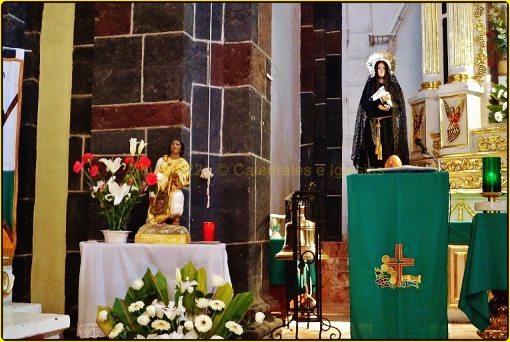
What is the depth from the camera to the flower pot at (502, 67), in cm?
652.3
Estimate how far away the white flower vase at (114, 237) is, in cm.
382.8
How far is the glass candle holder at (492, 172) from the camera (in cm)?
396.3
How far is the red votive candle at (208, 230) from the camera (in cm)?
409.4
